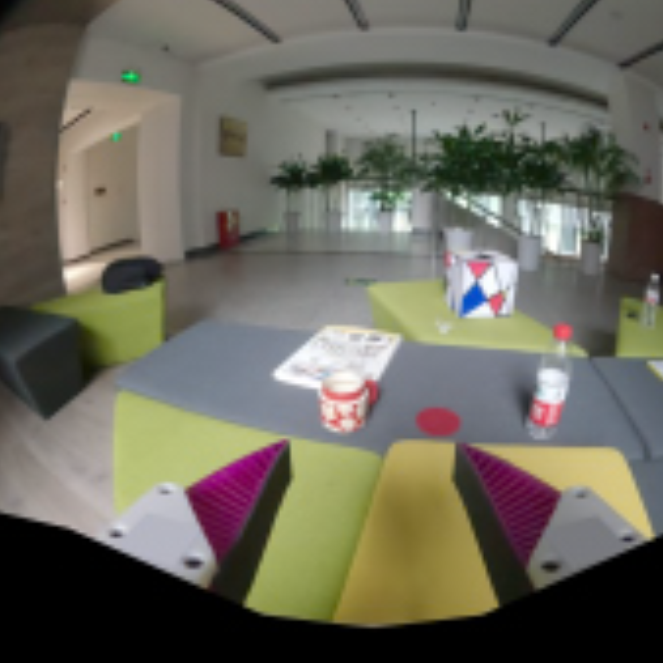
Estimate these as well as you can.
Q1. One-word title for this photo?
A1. Lounge

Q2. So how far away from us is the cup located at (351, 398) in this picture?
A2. Approximately 0.61 m.

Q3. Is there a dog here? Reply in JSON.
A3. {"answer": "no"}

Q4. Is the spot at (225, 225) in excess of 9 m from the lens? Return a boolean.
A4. false

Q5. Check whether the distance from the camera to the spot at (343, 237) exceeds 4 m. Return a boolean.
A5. true

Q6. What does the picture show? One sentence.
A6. A gripper with purple ridged fingers faces a grey and green padded surface holding a mug, a magazine and a bottle, in a bright indoor space with tall potted plants.

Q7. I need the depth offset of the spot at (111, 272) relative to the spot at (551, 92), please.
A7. Just about -2.19 m.

